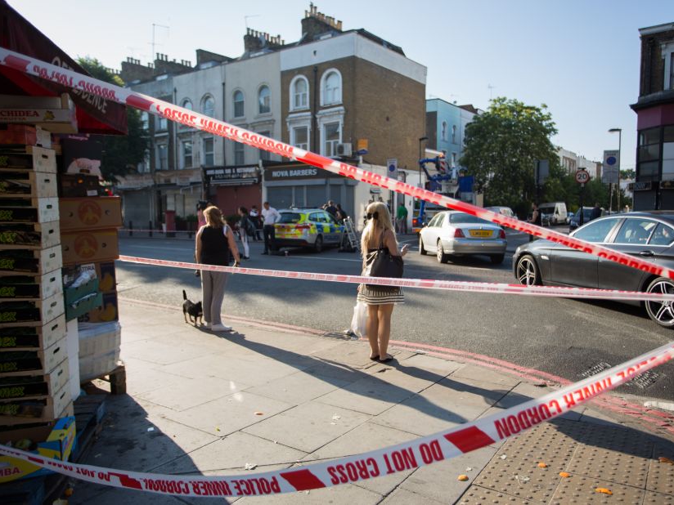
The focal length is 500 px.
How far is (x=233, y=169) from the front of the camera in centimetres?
3359

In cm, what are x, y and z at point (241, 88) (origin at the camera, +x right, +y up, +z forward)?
(-637, 1099, 3386)

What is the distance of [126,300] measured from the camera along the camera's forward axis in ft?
31.6

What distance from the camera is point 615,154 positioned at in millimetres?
17981

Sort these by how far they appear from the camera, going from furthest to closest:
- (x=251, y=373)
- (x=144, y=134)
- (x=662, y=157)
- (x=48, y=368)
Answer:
(x=144, y=134) > (x=662, y=157) > (x=251, y=373) > (x=48, y=368)

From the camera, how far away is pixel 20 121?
2.88 meters

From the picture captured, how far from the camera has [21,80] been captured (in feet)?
10.0

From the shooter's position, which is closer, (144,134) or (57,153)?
(57,153)

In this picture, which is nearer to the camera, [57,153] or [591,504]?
[591,504]

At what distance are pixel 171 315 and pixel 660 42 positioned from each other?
27.8 metres

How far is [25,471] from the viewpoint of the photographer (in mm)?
2664

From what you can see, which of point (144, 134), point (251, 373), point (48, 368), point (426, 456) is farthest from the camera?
point (144, 134)

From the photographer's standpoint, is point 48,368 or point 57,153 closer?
point 48,368

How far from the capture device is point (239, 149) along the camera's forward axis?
34209 millimetres

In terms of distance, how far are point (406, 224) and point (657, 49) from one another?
1558 cm

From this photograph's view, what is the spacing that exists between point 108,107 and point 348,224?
1410 cm

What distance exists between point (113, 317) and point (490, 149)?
4025 cm

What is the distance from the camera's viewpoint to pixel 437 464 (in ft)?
10.7

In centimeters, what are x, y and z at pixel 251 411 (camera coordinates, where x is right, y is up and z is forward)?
(-70, -130, 414)

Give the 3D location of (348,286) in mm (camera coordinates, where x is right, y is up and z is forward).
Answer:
(255, -718, 10669)

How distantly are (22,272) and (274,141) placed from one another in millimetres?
1670

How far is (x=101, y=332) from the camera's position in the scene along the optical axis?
4.25 m

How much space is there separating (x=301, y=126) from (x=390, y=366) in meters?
27.7
